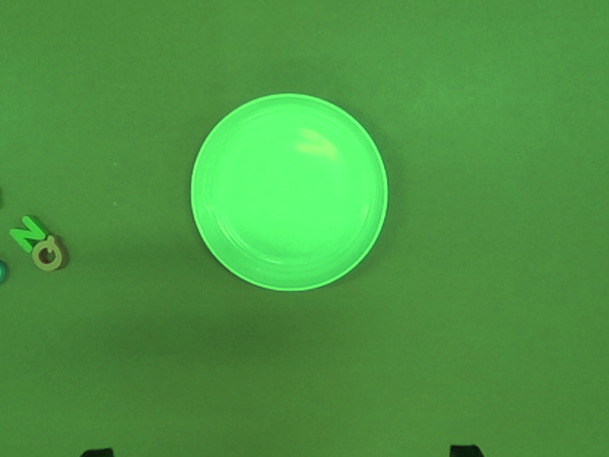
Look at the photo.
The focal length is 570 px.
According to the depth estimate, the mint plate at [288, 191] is 590 mm from the camera.
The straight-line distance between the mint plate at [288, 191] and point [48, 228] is 264 mm.
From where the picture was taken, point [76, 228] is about 615 mm away.
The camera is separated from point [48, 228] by 617 mm.
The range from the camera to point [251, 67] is 584 mm.
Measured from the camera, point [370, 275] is 601 mm away.
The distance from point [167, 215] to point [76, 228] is 101 mm.
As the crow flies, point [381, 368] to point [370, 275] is 105 mm.
